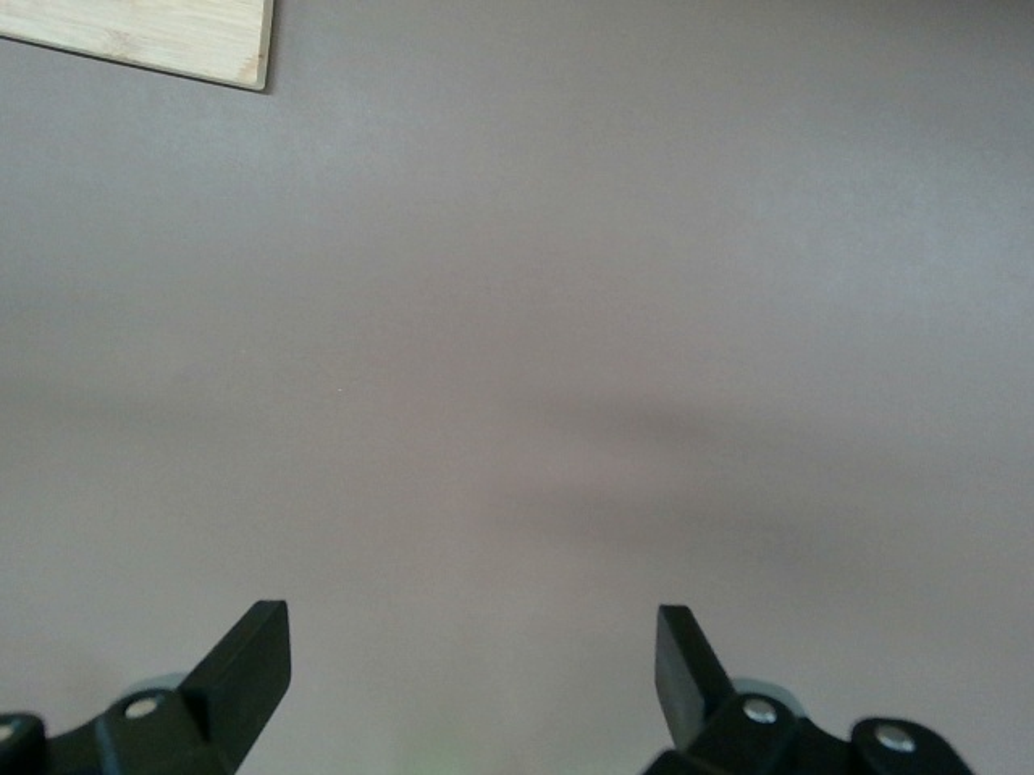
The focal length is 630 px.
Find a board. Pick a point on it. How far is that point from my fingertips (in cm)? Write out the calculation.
Where the fingertips would meet: pixel (479, 617), depth ≈ 16.4 cm
Board: pixel (199, 39), depth ≈ 45.1 cm
Ahead = object depth - fingertip depth = 45.1 - 16.4 = 28.7 cm
Right of the fingertips ≈ -22.4 cm
Down from the fingertips ≈ -31.5 cm
Total distance = √(ahead² + right² + down²) = √(28.7² + (-22.4)² + (-31.5)²) = 48.1 cm
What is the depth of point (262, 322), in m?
0.510
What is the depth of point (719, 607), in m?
0.588
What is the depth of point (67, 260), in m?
0.493
